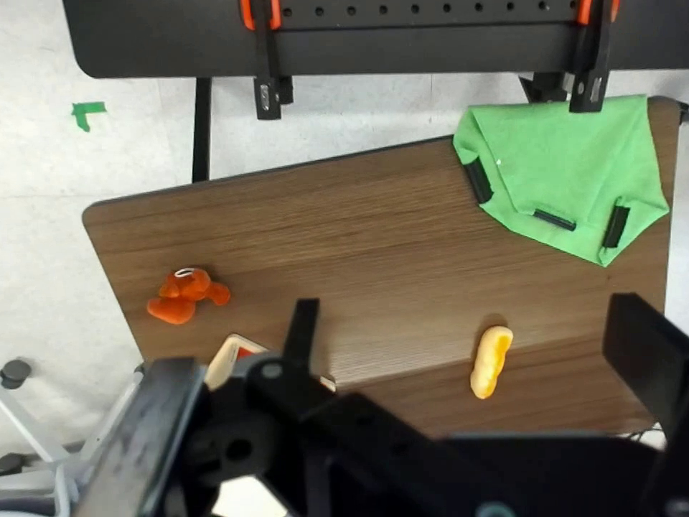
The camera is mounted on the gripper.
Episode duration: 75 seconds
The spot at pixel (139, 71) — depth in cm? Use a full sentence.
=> The depth of the spot at pixel (139, 71) is 46.1 cm.
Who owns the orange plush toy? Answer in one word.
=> Unknown
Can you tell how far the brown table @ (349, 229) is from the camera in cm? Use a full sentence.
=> Judging by eye, the brown table @ (349, 229) is 57.5 cm from the camera.
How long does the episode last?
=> 75 seconds
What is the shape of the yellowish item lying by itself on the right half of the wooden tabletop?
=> Long and rounded, like a small loaf
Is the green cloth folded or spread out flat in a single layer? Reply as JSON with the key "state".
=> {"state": "folded"}
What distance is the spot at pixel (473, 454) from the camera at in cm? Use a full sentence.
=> The image puts the spot at pixel (473, 454) at a depth of 8.7 cm.
